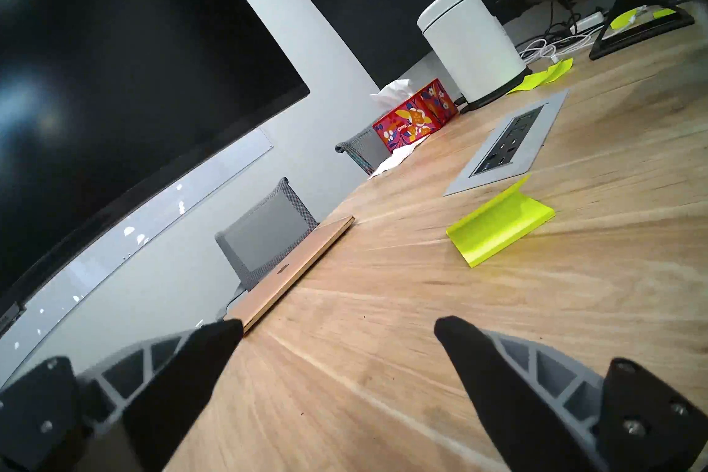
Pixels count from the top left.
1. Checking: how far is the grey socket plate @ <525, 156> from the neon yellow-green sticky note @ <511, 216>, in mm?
about 133 millimeters
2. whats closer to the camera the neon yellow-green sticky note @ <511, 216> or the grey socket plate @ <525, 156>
the neon yellow-green sticky note
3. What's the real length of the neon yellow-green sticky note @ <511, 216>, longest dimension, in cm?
about 8 centimeters
